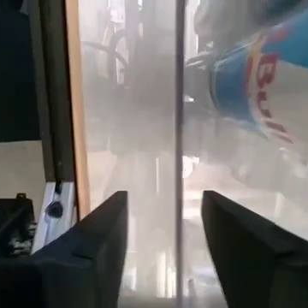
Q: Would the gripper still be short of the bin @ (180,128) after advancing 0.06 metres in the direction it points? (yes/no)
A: yes
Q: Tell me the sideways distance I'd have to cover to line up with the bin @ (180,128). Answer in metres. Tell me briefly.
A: 0.016 metres to the right or so.
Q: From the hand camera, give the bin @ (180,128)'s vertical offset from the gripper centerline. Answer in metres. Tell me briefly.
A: 0.003 metres up relative to the gripper axis.
